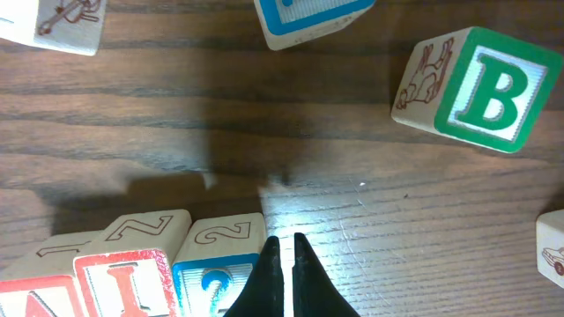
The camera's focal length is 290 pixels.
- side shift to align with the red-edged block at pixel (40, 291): left by 7.6 centimeters
